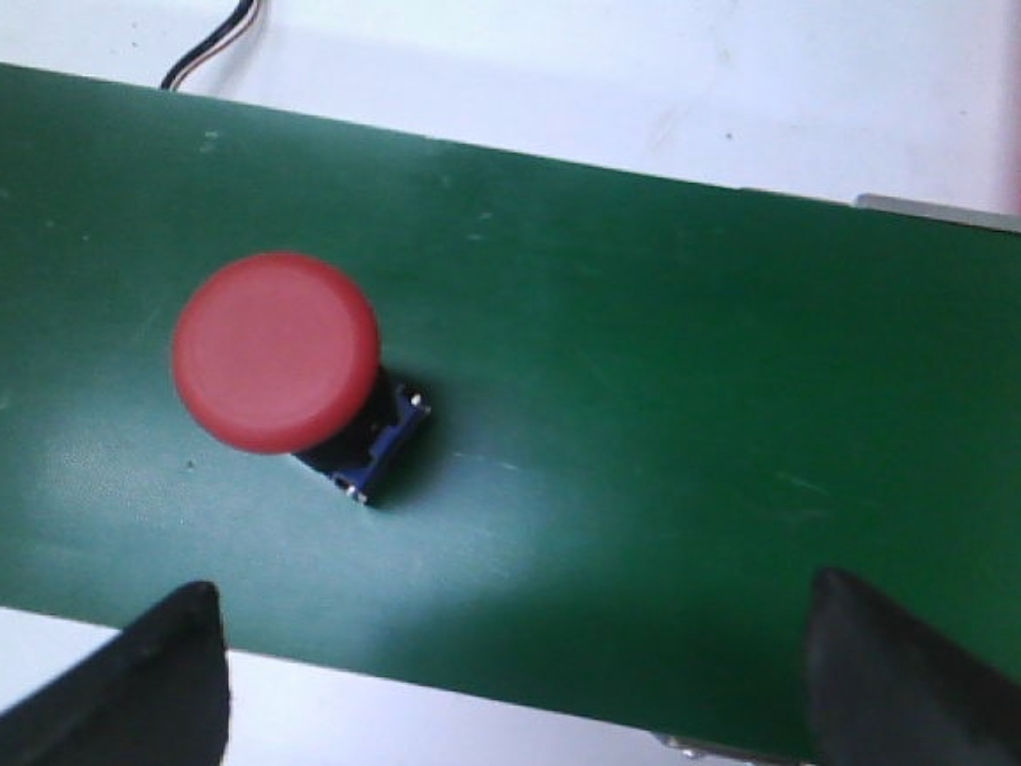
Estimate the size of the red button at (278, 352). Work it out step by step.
Real span ~ 3.4 cm
Opposite edges: (172, 352), (378, 352)
Span in pixels = 378 - 172 = 206 px
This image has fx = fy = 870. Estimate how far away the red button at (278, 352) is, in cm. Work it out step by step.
Distance = focal length * real span / span in pixels = 870 * 3.4 / 206 = 14.4 cm
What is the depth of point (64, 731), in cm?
7.8
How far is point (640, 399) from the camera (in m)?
0.23
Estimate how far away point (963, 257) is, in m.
0.24
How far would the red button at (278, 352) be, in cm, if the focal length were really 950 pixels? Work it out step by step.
Distance = focal length * real span / span in pixels = 950 * 3.4 / 206 = 15.7 cm
